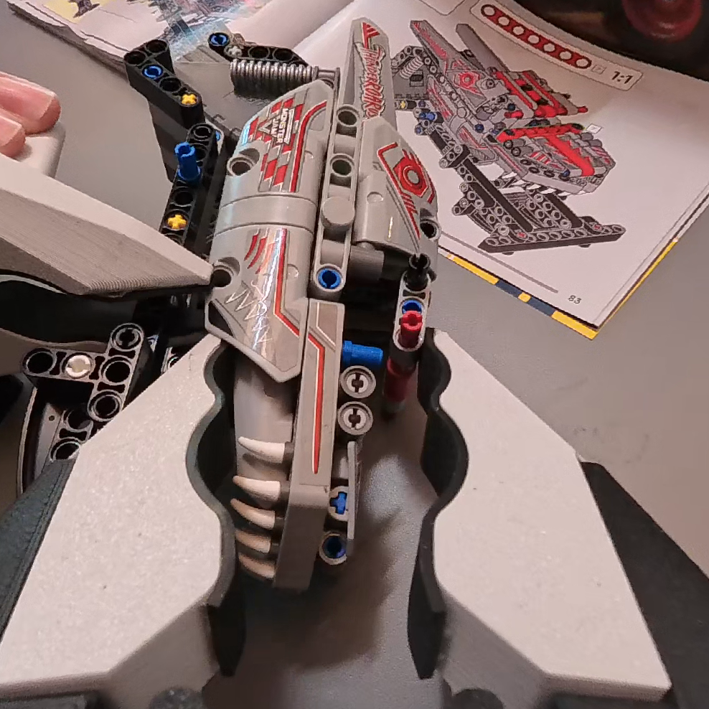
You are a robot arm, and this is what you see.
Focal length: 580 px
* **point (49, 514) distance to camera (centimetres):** 7.8
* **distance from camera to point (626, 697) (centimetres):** 6.1
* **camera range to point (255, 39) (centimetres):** 28.0
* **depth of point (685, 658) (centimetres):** 6.4
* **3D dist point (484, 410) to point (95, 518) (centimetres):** 6.6
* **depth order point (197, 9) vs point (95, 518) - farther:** point (197, 9)
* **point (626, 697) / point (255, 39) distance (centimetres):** 29.6
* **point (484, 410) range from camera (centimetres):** 10.4
